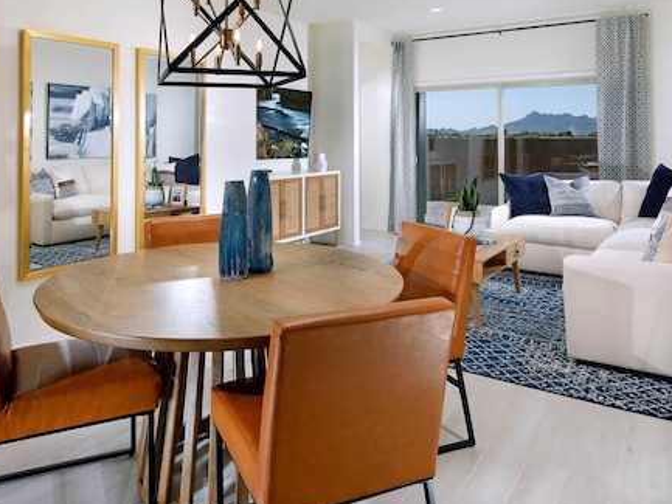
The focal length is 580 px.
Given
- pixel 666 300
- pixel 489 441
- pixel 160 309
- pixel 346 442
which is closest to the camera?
pixel 346 442

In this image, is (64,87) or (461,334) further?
(64,87)

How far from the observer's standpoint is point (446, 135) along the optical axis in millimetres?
7452

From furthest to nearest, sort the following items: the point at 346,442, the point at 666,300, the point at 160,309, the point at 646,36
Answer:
the point at 646,36
the point at 666,300
the point at 160,309
the point at 346,442

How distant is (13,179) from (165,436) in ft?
6.66

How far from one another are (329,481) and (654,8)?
245 inches

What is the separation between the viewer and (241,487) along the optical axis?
187 centimetres

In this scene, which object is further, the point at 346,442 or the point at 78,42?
the point at 78,42

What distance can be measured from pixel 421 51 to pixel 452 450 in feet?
19.3

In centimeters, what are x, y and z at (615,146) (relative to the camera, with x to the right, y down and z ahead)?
(291, -111, 603)

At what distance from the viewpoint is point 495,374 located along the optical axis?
310 cm

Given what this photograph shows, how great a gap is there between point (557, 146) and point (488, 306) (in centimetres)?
318

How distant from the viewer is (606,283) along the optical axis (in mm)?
3020

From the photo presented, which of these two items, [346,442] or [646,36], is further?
[646,36]

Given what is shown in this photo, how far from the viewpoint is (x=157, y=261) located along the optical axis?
90.0 inches

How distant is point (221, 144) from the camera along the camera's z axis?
4.81 meters

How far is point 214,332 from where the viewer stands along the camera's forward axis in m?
1.44

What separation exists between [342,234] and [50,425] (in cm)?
544

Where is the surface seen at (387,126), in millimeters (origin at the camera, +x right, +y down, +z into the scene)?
(694, -1712, 7781)

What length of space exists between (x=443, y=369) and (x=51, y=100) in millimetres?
2946

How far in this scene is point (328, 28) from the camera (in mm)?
6573

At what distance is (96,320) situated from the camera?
4.99 feet

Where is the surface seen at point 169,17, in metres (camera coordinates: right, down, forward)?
(-1.19, -1.69, 4.05)
